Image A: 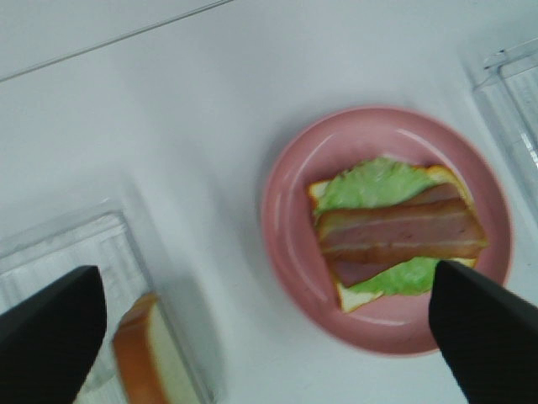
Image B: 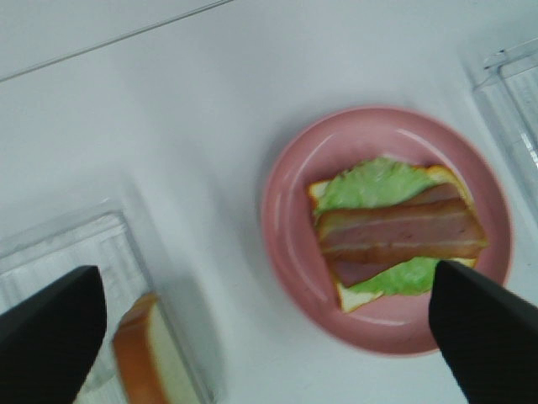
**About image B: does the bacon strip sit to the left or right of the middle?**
right

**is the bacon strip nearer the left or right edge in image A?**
right

